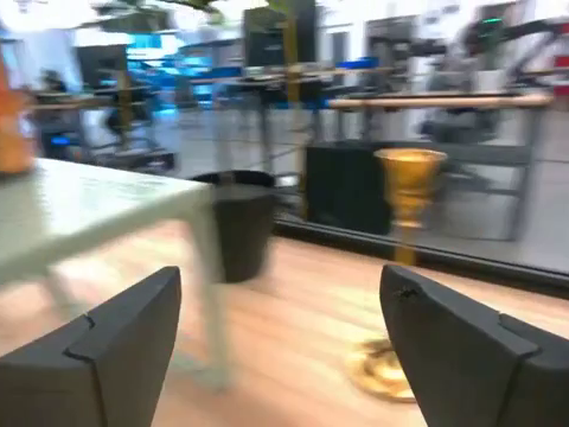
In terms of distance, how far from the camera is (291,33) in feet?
9.197

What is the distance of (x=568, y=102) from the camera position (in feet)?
11.895

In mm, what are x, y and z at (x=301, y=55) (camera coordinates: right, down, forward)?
(118, -1147, 2809)

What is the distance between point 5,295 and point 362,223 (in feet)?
8.123

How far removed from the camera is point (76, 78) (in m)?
4.218

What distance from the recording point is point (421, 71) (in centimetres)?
265.5

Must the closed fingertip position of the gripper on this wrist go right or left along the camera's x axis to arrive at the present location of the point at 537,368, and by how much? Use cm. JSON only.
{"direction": "right", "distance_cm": 3.8}

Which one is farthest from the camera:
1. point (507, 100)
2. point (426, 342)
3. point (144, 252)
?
point (507, 100)

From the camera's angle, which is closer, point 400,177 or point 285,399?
point 400,177

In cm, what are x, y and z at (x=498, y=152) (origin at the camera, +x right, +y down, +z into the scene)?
(118.9, -34.1, 226.3)

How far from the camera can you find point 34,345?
5.8cm

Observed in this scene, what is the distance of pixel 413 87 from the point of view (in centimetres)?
270.5

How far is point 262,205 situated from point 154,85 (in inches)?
180.67

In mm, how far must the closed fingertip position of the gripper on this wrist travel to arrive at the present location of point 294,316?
253

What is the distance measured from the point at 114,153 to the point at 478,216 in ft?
12.651

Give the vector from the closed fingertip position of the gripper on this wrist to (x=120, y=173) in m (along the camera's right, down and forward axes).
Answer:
(-0.112, -0.047, 0.143)

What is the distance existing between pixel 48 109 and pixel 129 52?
1251 mm

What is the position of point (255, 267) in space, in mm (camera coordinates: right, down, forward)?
(-32, 58, 409)

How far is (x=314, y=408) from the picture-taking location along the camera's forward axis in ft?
0.831

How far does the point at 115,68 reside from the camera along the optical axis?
4.177 meters

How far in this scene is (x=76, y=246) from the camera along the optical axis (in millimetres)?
154

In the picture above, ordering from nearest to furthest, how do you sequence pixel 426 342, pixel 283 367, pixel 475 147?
pixel 426 342 < pixel 283 367 < pixel 475 147

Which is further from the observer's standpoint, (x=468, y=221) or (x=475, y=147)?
(x=468, y=221)

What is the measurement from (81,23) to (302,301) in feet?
16.527

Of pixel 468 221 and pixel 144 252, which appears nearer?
pixel 144 252

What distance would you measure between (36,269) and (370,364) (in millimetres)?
232

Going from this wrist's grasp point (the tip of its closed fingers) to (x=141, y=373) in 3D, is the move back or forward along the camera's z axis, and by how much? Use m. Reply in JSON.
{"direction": "back", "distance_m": 0.037}
